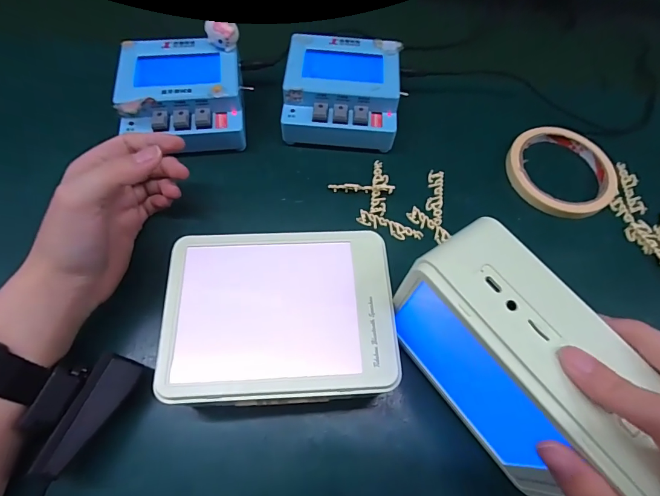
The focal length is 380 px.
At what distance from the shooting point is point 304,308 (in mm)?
241

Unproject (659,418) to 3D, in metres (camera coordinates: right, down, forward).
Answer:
(0.123, 0.064, 0.142)

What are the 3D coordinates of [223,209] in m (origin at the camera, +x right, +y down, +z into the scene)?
(-0.090, -0.032, 0.319)

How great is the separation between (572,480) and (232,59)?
14.58 inches

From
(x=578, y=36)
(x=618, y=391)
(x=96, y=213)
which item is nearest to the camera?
(x=618, y=391)

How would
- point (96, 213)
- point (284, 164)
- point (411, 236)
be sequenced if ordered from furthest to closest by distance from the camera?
point (284, 164), point (411, 236), point (96, 213)

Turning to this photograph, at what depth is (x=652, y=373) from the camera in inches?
6.60

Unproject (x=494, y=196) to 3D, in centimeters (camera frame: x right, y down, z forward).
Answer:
(14.7, -4.6, 33.9)

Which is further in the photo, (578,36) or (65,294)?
(578,36)

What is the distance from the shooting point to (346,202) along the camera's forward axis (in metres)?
0.33

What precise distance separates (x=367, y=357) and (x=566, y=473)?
0.338ft

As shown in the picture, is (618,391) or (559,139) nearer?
(618,391)

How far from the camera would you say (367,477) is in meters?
0.24

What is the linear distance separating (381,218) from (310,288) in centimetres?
10.8

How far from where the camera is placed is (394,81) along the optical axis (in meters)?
0.33

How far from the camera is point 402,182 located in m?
0.34

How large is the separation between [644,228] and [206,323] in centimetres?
36.0

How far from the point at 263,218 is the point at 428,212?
0.14 meters

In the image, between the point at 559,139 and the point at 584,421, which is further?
the point at 559,139

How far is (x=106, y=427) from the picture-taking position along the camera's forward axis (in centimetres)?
23.7

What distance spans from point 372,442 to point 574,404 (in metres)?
0.13

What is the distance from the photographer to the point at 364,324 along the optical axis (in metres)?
0.23

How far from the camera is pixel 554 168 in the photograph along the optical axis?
1.145 ft
